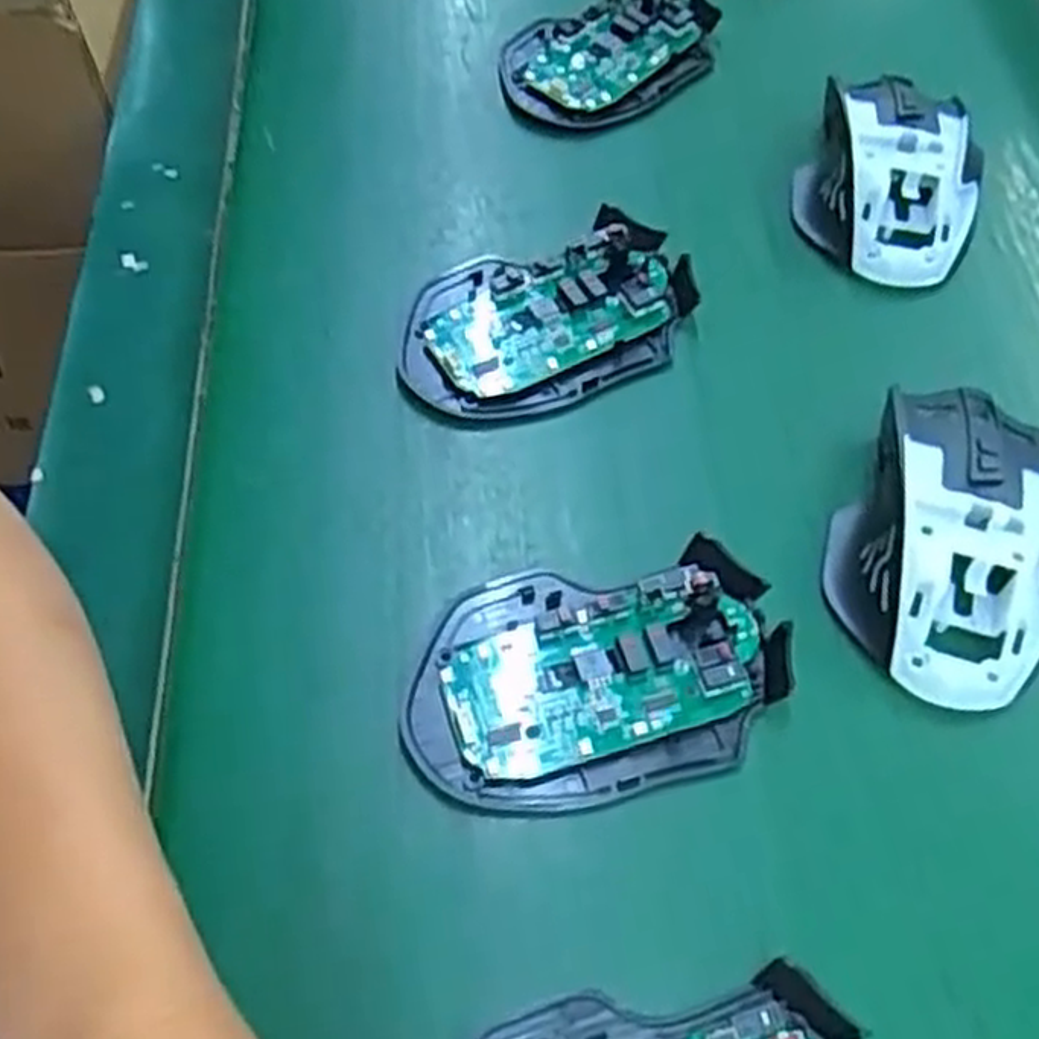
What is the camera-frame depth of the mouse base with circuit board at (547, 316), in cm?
42.1
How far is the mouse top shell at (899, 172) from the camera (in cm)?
46.8
